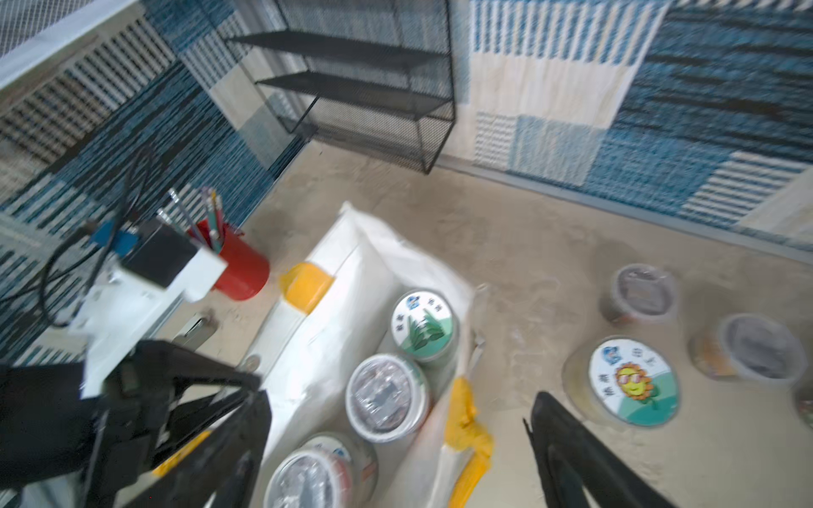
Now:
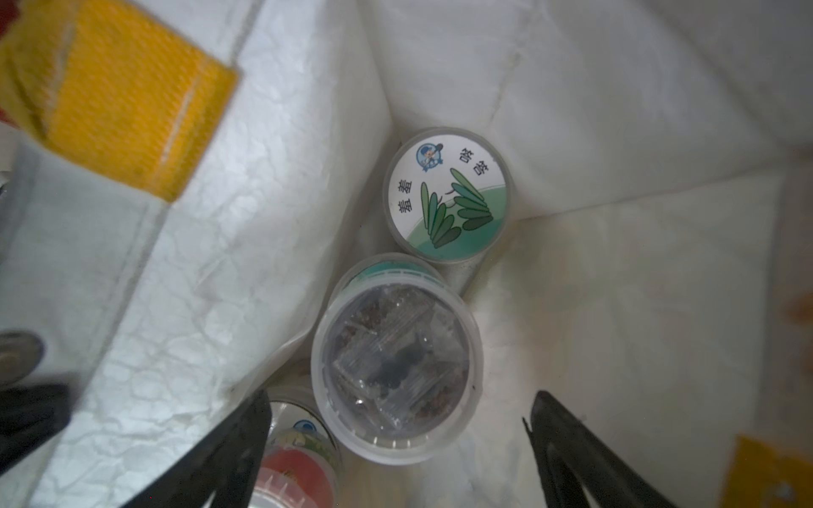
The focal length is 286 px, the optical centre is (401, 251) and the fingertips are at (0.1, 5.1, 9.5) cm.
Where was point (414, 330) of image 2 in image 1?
[390, 380]
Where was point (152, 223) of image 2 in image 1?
[300, 321]
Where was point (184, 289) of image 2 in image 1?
[303, 346]
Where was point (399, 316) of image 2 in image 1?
[384, 374]
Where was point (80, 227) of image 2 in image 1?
[281, 322]
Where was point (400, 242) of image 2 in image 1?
[397, 346]
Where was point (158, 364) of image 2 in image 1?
[286, 377]
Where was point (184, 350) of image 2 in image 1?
[295, 372]
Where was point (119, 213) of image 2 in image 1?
[292, 318]
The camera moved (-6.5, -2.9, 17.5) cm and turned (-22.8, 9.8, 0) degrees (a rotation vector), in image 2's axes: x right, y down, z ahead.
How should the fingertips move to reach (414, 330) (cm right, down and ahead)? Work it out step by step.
Match in image 1: (390, 380)
Lens distortion: small
Without the rotation = (390, 380) rotated by (22.8, -9.8, 0) degrees = (343, 259)
Parallax in x = 343 - 414 = -71 px
Pixels from centre = 343 - 401 = -58 px
Depth = (focal length · move right - pixels from centre · move ahead) / parallax = (286 · (-6.5) - (-58) · 17.5) / (-71) = (-1859 - (-1015)) / (-71) = -844 / (-71) = 11.9 cm
Right of the camera ≈ 0.5 cm
Down from the camera ≈ 3.0 cm
From the fingertips = (right, down, depth) - fingertips = (0.5, 3.0, 11.9) - (0.1, 5.1, 9.5) = (0.4, -2.1, 2.4) cm
Between the fingers? no
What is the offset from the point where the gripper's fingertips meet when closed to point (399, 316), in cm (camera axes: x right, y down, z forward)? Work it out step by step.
Match in image 1: (384, 374)
Lens distortion: small
Without the rotation = (384, 374) rotated by (22.8, -9.8, 0) degrees = (337, 254)
Parallax in x = 337 - 399 = -62 px
Pixels from centre = 337 - 401 = -64 px
Depth = (focal length · move right - pixels from centre · move ahead) / parallax = (286 · (-6.5) - (-64) · 17.5) / (-62) = (-1859 - (-1120)) / (-62) = -739 / (-62) = 11.9 cm
Right of the camera ≈ -0.1 cm
Down from the camera ≈ 2.5 cm
From the fingertips = (right, down, depth) - fingertips = (-0.1, 2.5, 11.9) - (0.1, 5.1, 9.5) = (-0.2, -2.6, 2.4) cm
Between the fingers? no
